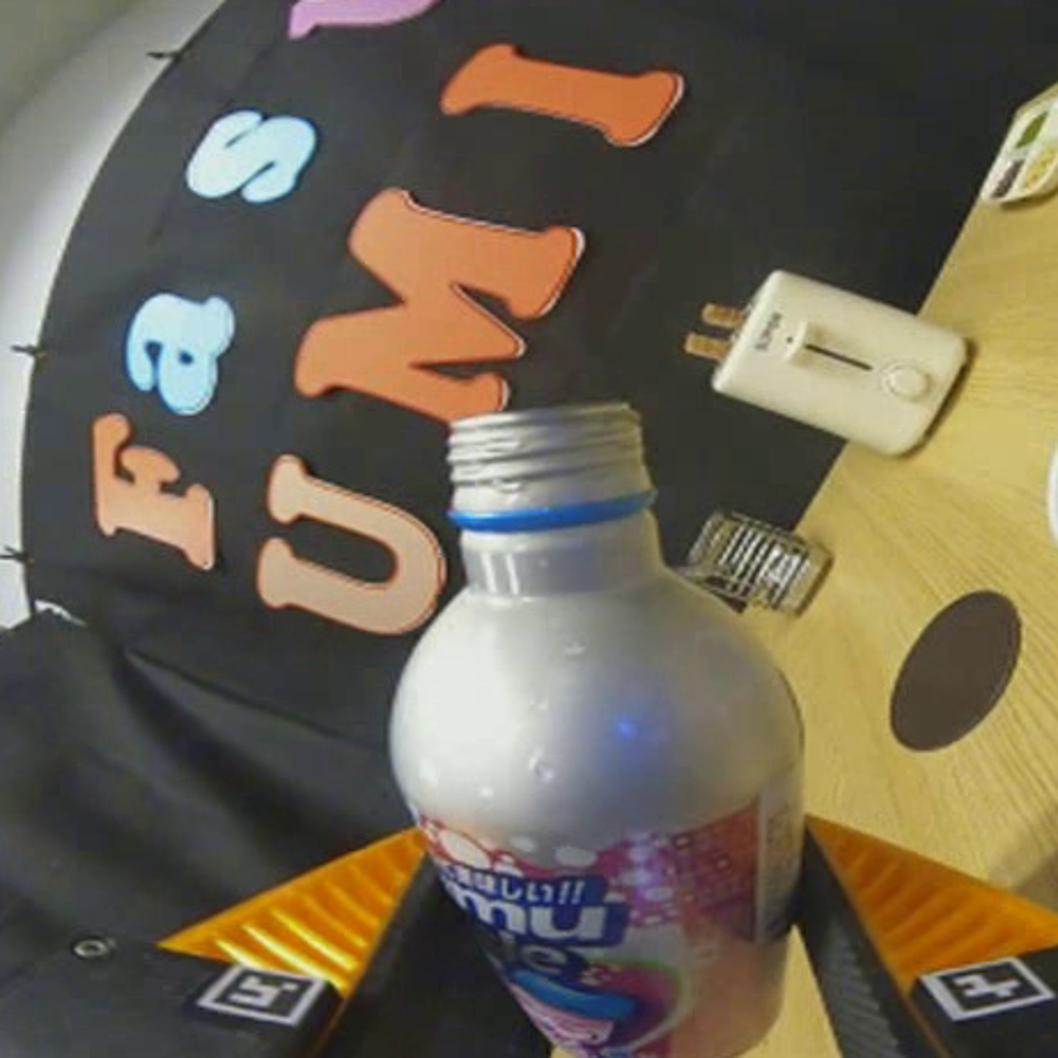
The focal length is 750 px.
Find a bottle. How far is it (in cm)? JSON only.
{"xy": [590, 703], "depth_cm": 9.7}
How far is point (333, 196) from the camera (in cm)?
82.1
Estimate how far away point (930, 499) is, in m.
0.460
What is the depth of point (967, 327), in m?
0.492
